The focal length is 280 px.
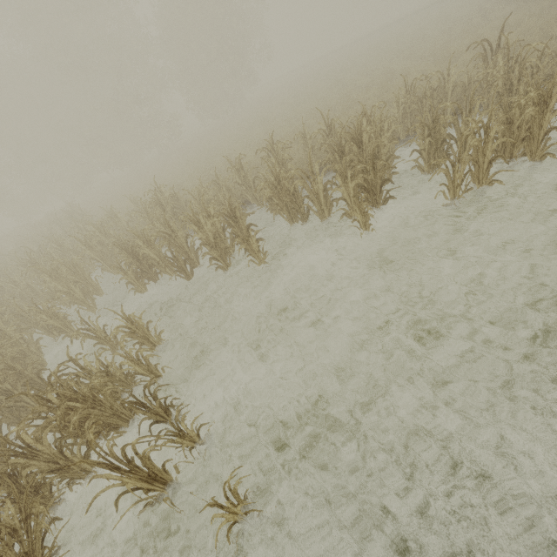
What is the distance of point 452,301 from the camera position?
15.1 ft

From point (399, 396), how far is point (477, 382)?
984 mm

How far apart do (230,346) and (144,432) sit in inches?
82.1

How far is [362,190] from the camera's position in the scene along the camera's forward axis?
251 inches

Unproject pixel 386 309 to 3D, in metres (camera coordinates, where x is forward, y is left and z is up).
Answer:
(4.98, -1.94, -0.55)

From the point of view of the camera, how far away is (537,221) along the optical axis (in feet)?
16.5

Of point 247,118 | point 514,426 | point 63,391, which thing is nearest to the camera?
point 514,426

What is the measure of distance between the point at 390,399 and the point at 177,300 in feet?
19.3

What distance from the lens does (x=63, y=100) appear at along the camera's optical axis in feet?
94.2

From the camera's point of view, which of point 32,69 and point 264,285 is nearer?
point 264,285

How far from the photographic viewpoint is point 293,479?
3648 millimetres

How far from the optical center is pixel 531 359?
355 centimetres

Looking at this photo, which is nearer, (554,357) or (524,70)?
(554,357)

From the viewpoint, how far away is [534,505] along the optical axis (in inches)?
105

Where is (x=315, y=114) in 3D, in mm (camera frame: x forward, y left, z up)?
(14953, -1986, 8808)

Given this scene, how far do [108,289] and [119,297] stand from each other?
1.26m

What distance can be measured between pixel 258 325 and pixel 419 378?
3.12 m

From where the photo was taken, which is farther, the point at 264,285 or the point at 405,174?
the point at 405,174

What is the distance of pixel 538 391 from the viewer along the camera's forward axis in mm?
3291

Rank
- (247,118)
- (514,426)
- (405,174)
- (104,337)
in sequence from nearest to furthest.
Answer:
1. (514,426)
2. (104,337)
3. (405,174)
4. (247,118)

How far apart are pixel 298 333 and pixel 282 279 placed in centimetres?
166

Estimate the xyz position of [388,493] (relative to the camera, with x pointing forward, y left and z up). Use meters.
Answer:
(3.17, -1.25, -2.44)

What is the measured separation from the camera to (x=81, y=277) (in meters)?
9.05
